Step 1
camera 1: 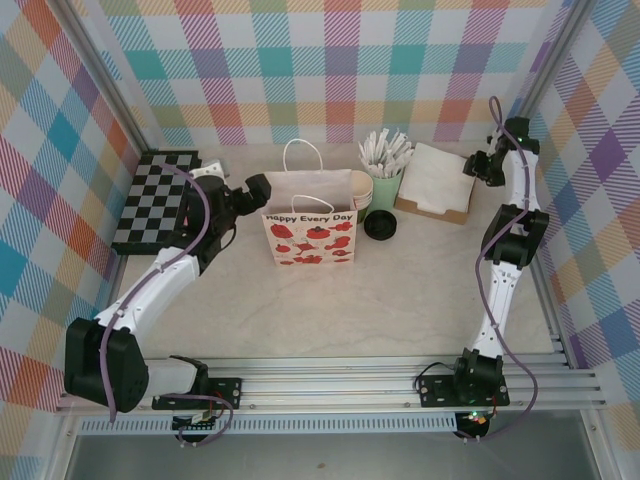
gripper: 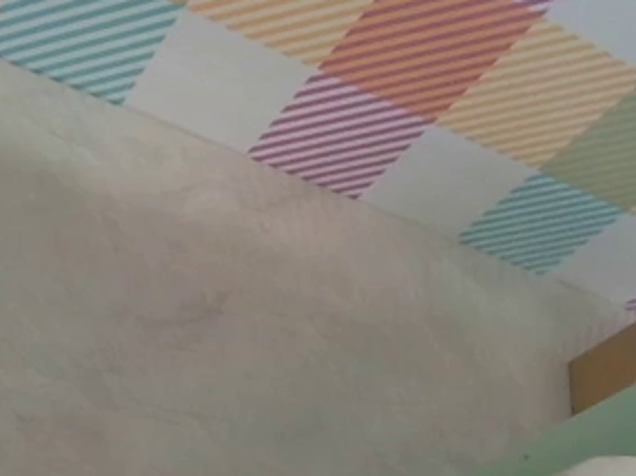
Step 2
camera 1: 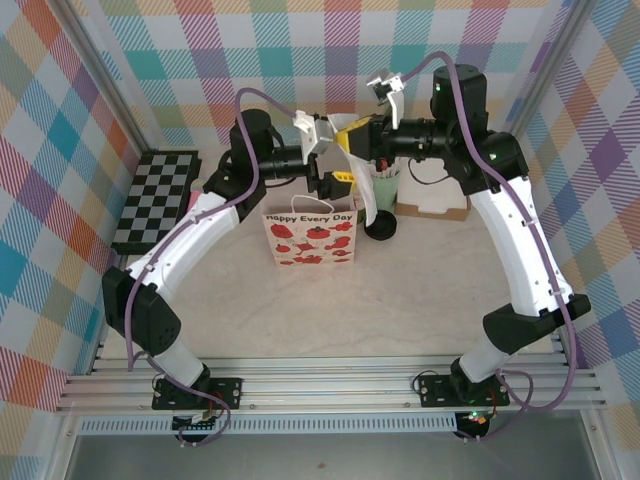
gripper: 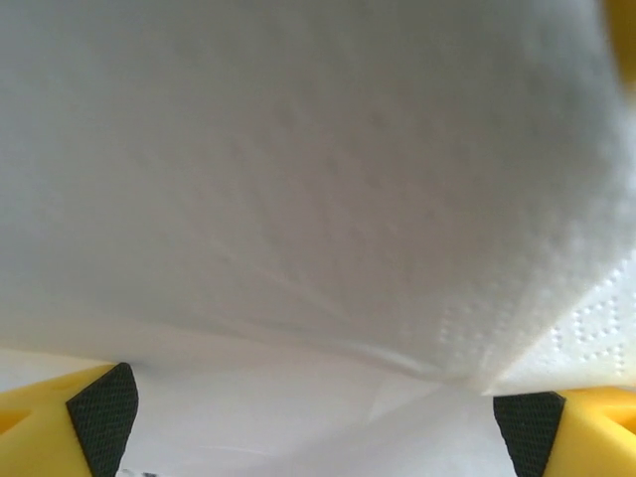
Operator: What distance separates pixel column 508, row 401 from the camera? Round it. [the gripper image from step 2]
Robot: approx. 0.09 m
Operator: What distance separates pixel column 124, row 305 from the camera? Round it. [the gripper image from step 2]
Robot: approx. 0.09 m
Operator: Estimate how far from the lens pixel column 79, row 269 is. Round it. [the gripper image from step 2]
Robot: approx. 0.08 m
